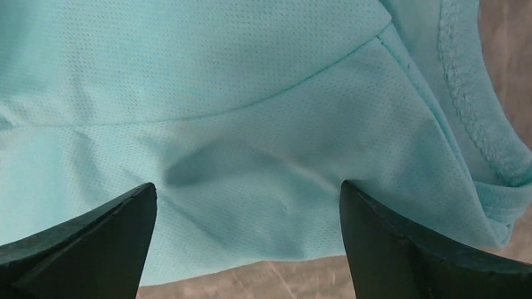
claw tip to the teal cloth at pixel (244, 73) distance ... 2.0 inches
